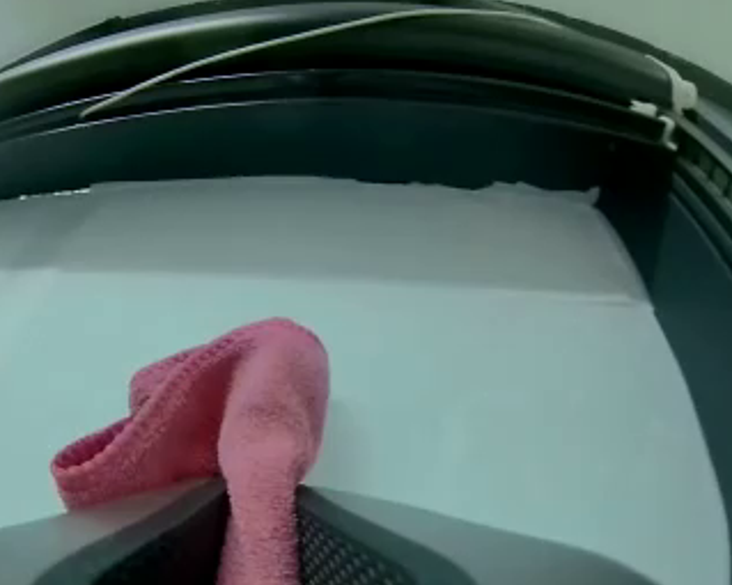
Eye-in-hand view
Comparing the pane at (x=499, y=347) with the cloth at (x=232, y=533), the object at greater depth is the pane.
The Euclidean distance from the spot at pixel (x=76, y=271) to the spot at pixel (x=14, y=186) measures 0.165 m.
The 3D distance between the cloth at (x=232, y=533) and the pane at (x=499, y=347) comes to 0.139 m.
As the crow flies, the spot at pixel (x=74, y=168) to the spot at pixel (x=209, y=485) is 0.274 m.
